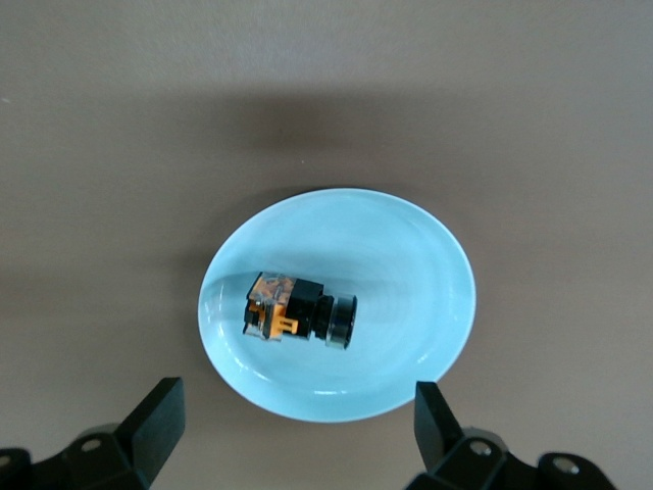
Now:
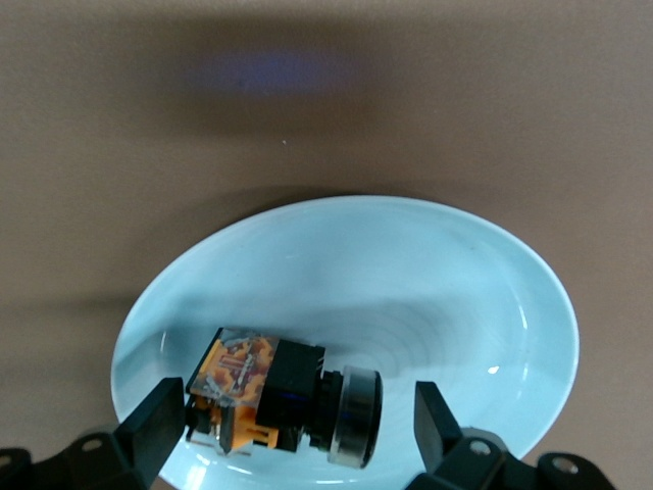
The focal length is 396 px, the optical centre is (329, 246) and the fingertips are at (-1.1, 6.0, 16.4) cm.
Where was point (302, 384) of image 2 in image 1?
[311, 297]
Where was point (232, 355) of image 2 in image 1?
[269, 284]
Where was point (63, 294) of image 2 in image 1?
[172, 249]
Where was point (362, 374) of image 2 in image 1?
[345, 297]
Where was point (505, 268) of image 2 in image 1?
[430, 238]
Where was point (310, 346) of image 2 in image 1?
[315, 282]
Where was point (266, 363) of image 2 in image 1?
[290, 288]
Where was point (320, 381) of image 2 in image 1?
[321, 298]
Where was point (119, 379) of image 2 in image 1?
[204, 298]
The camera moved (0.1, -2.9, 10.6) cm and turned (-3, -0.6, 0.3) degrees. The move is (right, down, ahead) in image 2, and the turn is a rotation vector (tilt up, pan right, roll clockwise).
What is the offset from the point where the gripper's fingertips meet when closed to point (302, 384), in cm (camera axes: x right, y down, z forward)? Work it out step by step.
Match in image 1: (311, 297)
Lens distortion: small
Corrected for the turn = (311, 297) rotated by (3, 0.6, -0.3) degrees = (315, 276)
Shift in y = 276 − 384 = -108 px
Pixels from centre = 276 − 246 = 30 px
Depth = (focal length × move down − pixels from centre × move ahead) / shift = (396 × (-2.9) − 30 × 10.6) / (-108) = (-1148.4 − 318) / (-108) = -1466.4 / (-108) = 13.6 cm
Right of the camera = (x − centre x) × depth / focal length = (302 − 329) × 13.6 / 396 = -0.9 cm
Down from the camera = (y − centre y) × depth / focal length = (384 − 246) × 13.6 / 396 = 4.7 cm
From the fingertips = (right, down, depth) − fingertips = (-0.9, 4.7, 13.6) − (-1.1, 6.0, 16.4) = (0.2, -1.3, -2.8) cm
Between the fingers? maybe
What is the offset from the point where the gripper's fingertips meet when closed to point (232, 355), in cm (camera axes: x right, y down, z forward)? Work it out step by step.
Match in image 1: (269, 284)
Lens distortion: small
Corrected for the turn = (269, 284) rotated by (3, 0.6, -0.3) degrees = (274, 263)
Shift in y = 263 − 355 = -92 px
Pixels from centre = 263 − 246 = 17 px
Depth = (focal length × move down − pixels from centre × move ahead) / shift = (396 × (-2.9) − 17 × 10.6) / (-92) = (-1148.4 − 180.2) / (-92) = -1328.6 / (-92) = 14.4 cm
Right of the camera = (x − centre x) × depth / focal length = (232 − 329) × 14.4 / 396 = -3.5 cm
Down from the camera = (y − centre y) × depth / focal length = (355 − 246) × 14.4 / 396 = 4.0 cm
From the fingertips = (right, down, depth) − fingertips = (-3.5, 4.0, 14.4) − (-1.1, 6.0, 16.4) = (-2.4, -2.0, -2.0) cm
Between the fingers? no
